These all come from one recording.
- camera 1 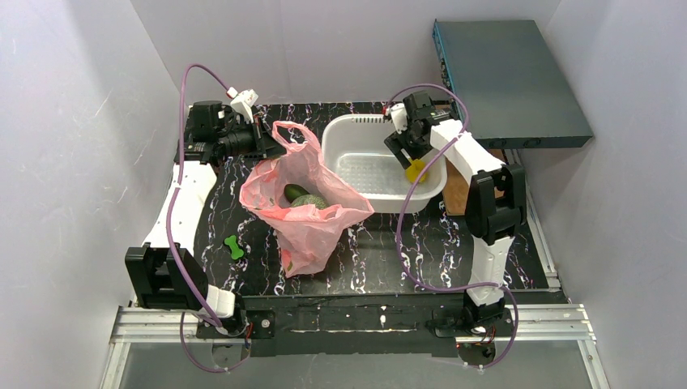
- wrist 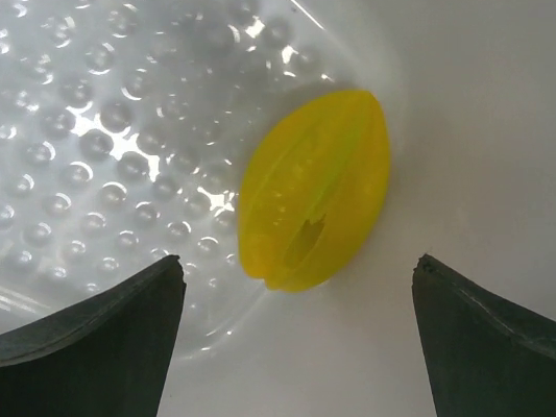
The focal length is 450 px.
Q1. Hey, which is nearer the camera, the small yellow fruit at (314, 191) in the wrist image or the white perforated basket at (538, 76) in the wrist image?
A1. The white perforated basket.

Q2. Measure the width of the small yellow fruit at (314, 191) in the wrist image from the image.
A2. Approximately 6.6cm.

